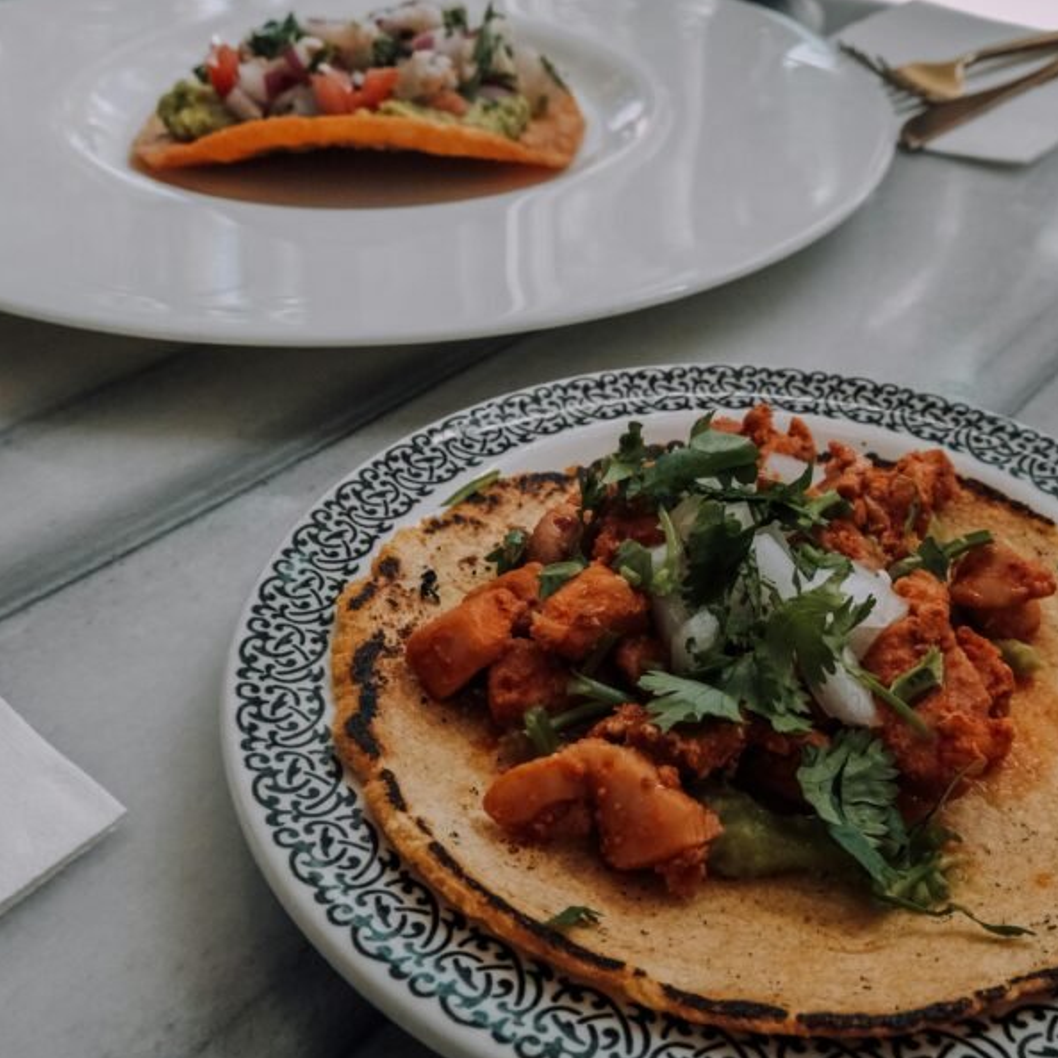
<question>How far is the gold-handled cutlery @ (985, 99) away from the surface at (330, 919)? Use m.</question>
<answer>About 0.439 m.</answer>
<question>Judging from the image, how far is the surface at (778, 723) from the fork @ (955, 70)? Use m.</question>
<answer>Roughly 0.384 m.</answer>
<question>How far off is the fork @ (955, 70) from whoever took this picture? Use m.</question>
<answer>The camera is 0.735 m from the fork @ (955, 70).</answer>
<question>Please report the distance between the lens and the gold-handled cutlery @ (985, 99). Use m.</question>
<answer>The gold-handled cutlery @ (985, 99) sits about 0.716 m away.</answer>
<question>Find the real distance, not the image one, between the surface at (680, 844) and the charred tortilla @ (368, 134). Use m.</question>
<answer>Somewhere around 0.333 m.</answer>
